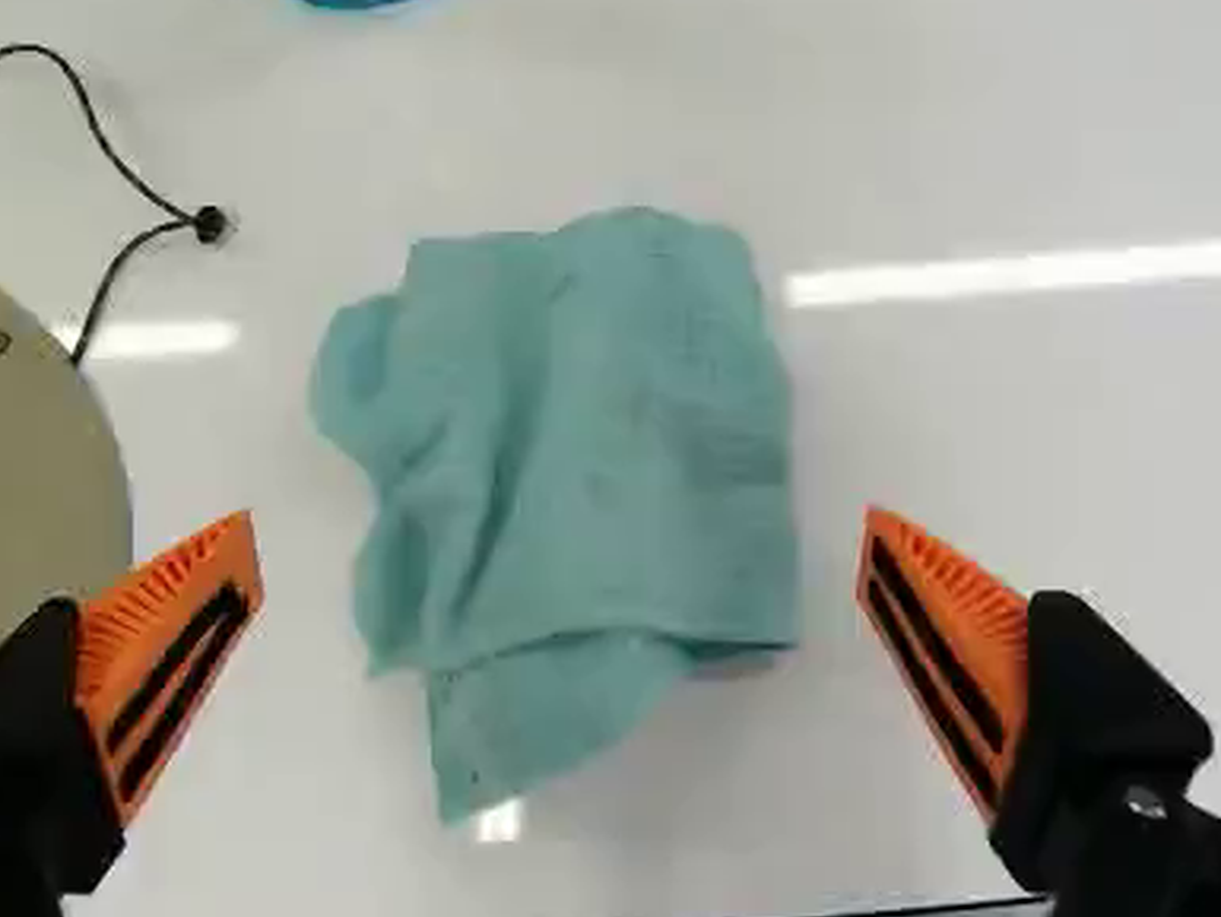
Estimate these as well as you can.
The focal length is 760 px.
true width of the green towel at (572, 410): 16.9 centimeters.
depth to the green towel at (572, 410): 27.8 centimeters.
viewer distance to the white tabletop at (1184, 528): 29.3 centimeters.
